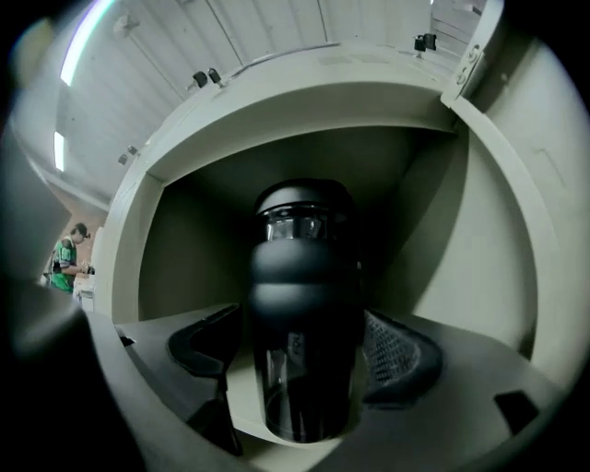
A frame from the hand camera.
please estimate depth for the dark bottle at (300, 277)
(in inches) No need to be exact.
3 inches.

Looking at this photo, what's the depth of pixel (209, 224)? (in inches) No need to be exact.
6 inches.

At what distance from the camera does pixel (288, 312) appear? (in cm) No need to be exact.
8 centimetres.

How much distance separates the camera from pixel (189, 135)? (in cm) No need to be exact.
8 centimetres.

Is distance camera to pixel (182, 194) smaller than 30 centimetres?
Yes.

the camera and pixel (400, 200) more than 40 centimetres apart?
No.

